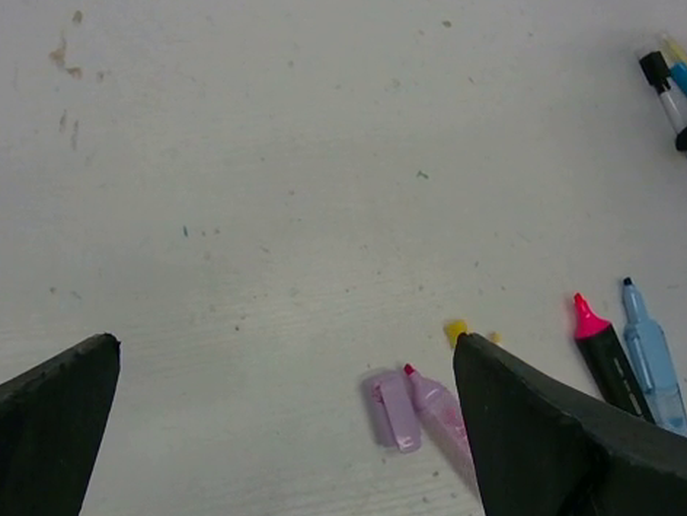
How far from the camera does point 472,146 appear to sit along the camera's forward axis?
0.397 metres

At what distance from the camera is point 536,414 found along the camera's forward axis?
0.098m

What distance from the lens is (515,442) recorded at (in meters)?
0.108

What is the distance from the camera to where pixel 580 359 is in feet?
1.249

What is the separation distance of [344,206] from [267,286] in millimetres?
72

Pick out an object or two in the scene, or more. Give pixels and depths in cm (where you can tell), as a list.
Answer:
- lilac cap (393,410): 32.0 cm
- small yellow cap (456,330)

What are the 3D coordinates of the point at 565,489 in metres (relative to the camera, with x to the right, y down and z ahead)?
(0.034, 0.035, 0.088)

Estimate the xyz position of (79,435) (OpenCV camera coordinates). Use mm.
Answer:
(-56, 37, 118)

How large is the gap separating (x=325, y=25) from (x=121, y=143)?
162mm

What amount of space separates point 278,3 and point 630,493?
1.243 feet

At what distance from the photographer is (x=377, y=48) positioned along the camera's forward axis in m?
0.395

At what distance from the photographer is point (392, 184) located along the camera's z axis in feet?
1.222

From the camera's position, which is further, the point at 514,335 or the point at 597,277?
the point at 597,277

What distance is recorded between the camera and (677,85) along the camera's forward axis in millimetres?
467

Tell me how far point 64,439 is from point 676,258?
43.6cm

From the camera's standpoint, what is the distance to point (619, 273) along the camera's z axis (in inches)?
16.02

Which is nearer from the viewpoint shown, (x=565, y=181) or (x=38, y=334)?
(x=38, y=334)

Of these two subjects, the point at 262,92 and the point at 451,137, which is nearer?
the point at 262,92
